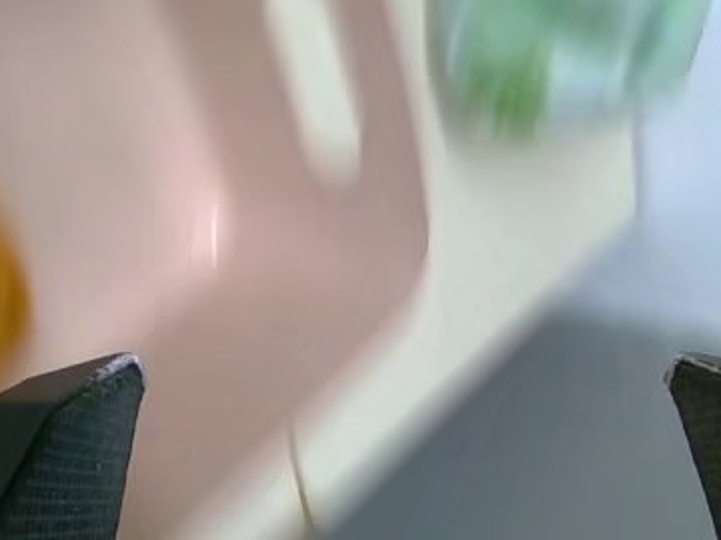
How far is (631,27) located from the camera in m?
0.401

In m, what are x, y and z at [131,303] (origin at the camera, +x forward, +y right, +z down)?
(0.279, -0.083, 0.012)

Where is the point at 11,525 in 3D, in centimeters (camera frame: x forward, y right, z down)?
(6.2, -2.8, 2.1)

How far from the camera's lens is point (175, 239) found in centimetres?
28.9

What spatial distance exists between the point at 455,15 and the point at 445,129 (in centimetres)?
6.2

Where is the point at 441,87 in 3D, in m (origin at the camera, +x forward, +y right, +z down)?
(0.401, 0.041, -0.092)

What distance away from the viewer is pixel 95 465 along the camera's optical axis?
3.31 inches

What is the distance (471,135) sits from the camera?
0.416m

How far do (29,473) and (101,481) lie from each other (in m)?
0.022

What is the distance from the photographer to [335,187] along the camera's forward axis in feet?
0.928

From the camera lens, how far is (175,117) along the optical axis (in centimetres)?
27.7

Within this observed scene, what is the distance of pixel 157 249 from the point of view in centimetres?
28.4

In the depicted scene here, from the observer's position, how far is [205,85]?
0.914 ft

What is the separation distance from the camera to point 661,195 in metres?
0.638
